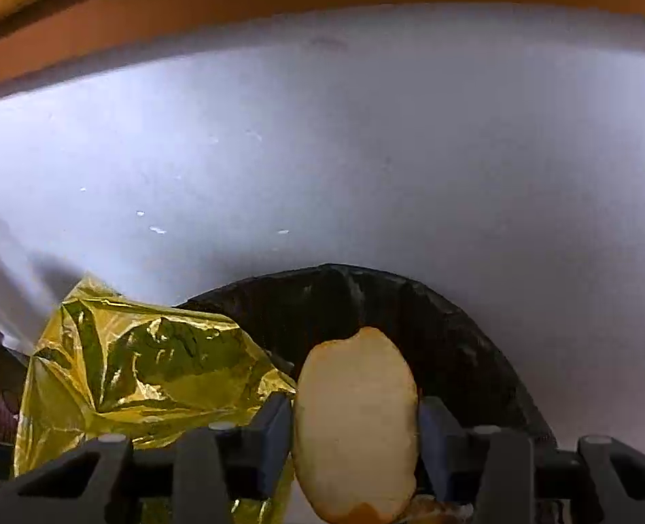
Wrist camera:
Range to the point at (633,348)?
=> 30.8 centimeters
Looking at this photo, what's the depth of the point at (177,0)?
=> 19.7 centimeters
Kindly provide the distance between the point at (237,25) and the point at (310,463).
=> 20.3 centimeters
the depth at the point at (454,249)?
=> 30.0 centimeters
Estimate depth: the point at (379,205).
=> 29.5 centimeters
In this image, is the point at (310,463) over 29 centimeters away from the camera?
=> nope
